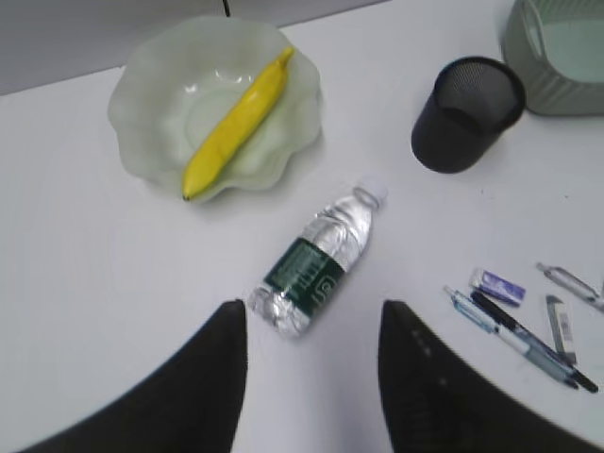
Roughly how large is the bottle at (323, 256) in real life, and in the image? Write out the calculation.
True size ≈ 17.2 cm
Opposite edges: (269, 322), (382, 185)
Size in pixels = √((382 − 269)² + (322 − 185)²) = 178 px
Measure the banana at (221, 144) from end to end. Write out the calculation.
True size ≈ 17.2 cm
Opposite edges: (182, 193), (286, 65)
Size in pixels = √((286 − 182)² + (193 − 65)²) = 165 px
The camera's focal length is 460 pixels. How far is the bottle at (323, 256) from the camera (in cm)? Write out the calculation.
Depth = focal length × true size / size in pixels = 460 × 17.2 / 178 = 44.4 cm
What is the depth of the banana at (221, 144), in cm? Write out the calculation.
Depth = focal length × true size / size in pixels = 460 × 17.2 / 165 = 48.0 cm
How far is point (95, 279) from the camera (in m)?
0.473
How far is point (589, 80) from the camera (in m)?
0.432
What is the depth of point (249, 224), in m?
0.488
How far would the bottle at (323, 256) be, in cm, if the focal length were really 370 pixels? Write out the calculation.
Depth = focal length × true size / size in pixels = 370 × 17.2 / 178 = 35.8 cm
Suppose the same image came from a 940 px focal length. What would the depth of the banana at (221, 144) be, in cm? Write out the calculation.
Depth = focal length × true size / size in pixels = 940 × 17.2 / 165 = 98.0 cm
